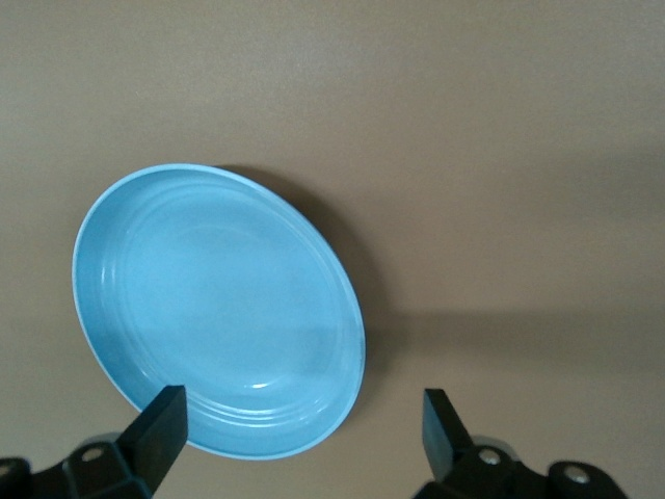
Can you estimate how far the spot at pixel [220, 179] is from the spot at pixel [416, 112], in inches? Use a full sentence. The spot at pixel [416, 112] and the spot at pixel [220, 179] sit about 4.5 in from each other.
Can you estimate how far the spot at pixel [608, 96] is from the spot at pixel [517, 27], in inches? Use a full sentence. The spot at pixel [517, 27] and the spot at pixel [608, 96] sit about 2.1 in from each other.
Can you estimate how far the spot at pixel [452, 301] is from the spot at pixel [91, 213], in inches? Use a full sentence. The spot at pixel [91, 213] and the spot at pixel [452, 301] sit about 8.9 in from each other.
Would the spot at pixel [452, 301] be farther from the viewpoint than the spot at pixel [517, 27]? yes
